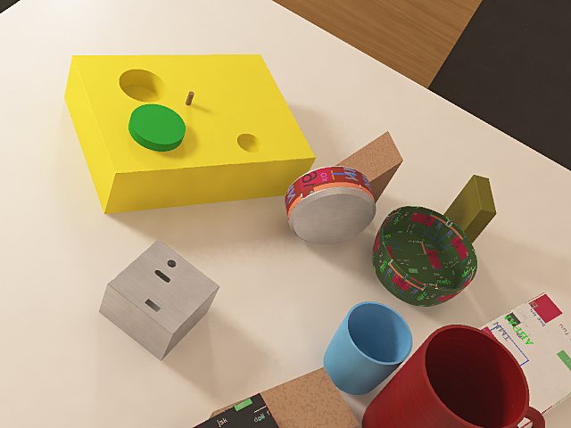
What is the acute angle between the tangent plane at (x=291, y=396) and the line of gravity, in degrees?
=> 90 degrees
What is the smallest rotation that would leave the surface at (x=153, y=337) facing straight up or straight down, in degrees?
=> 90 degrees
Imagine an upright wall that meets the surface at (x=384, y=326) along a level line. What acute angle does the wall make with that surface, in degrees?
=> 3 degrees
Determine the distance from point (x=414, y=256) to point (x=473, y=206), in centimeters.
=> 8 cm
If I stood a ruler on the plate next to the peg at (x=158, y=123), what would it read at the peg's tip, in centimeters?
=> 1 cm
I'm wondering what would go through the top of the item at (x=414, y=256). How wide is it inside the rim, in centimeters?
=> 10 cm
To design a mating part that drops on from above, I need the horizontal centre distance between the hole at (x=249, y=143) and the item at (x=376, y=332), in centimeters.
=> 23 cm
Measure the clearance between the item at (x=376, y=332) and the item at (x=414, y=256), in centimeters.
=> 7 cm
